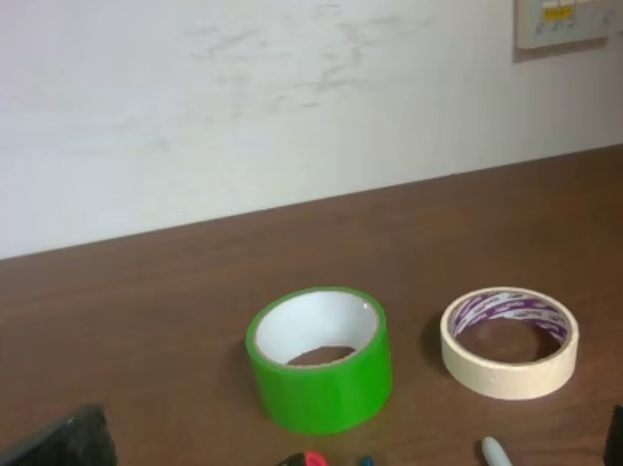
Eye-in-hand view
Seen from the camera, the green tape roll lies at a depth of 0.306 m.
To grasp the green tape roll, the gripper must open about 0.082 m.
